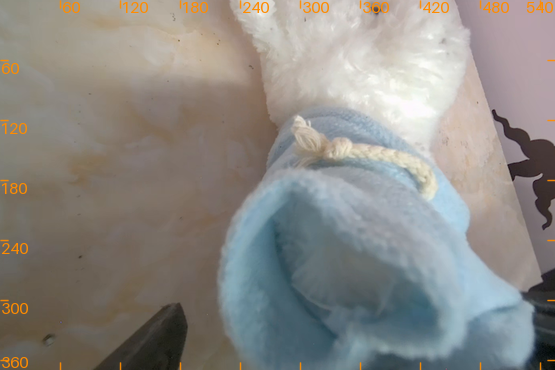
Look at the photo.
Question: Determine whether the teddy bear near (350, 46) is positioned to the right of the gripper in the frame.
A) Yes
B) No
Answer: A)

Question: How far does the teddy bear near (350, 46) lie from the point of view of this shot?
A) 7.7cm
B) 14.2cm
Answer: B)

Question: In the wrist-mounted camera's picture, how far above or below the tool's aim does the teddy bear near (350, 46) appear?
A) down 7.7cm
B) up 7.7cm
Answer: B)

